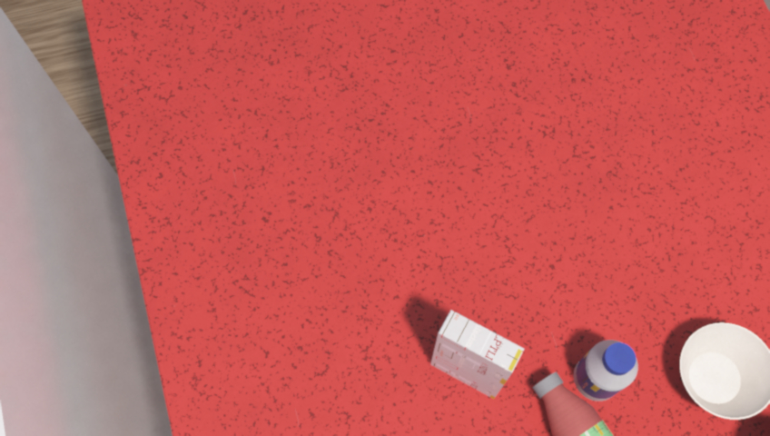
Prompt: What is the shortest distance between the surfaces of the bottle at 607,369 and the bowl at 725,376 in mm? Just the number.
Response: 49

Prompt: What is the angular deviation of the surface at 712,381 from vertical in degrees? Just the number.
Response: 90

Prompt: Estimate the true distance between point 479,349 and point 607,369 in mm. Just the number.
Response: 140

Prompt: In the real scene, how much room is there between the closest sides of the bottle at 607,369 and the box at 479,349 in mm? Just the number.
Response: 75

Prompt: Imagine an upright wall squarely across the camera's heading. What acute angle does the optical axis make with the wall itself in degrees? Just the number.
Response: 21

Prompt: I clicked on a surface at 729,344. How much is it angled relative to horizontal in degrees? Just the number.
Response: 61

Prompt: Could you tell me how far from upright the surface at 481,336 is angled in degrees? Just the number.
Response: 90

